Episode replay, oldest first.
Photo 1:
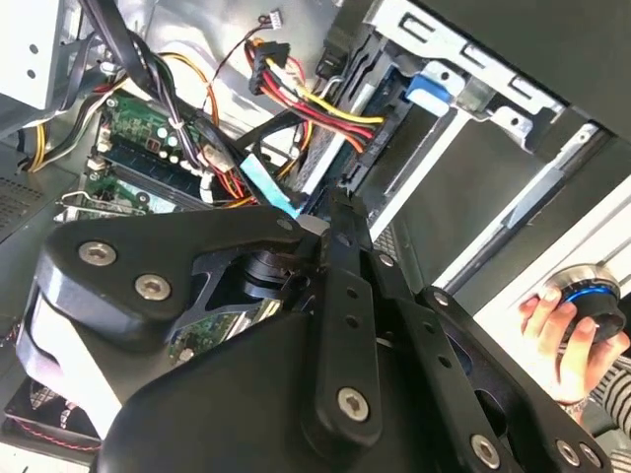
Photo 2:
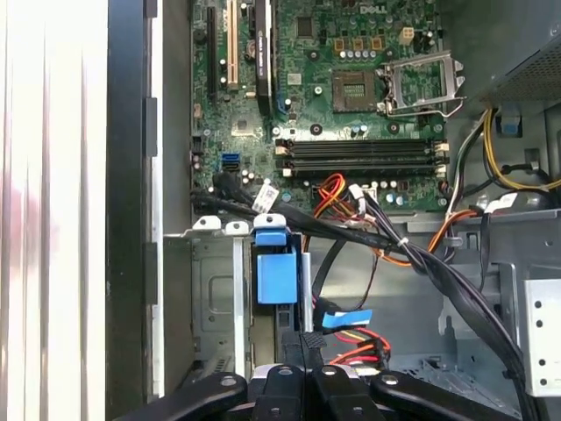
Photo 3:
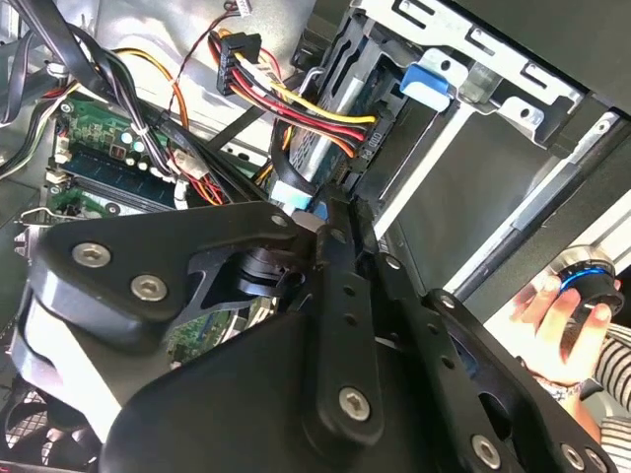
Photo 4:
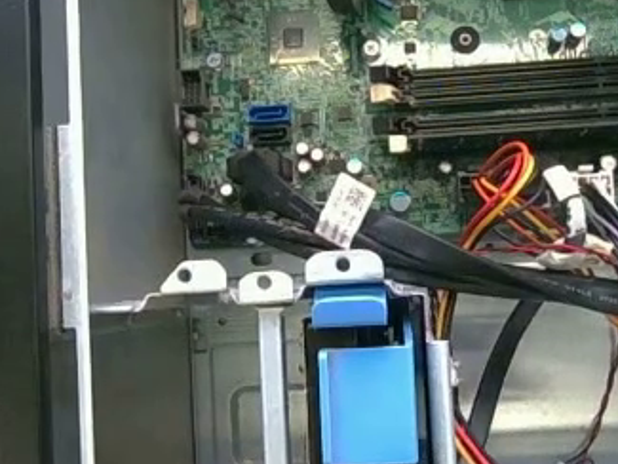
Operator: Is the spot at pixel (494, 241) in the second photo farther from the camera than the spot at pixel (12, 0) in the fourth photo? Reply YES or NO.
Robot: YES
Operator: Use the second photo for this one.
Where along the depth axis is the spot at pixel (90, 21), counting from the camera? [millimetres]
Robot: 361 millimetres
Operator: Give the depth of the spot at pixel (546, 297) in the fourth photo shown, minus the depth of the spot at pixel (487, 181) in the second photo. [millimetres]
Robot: -87 millimetres
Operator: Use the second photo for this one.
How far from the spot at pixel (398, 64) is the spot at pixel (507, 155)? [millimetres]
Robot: 142 millimetres
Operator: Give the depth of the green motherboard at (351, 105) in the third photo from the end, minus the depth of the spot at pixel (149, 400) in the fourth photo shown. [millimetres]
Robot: 68 millimetres
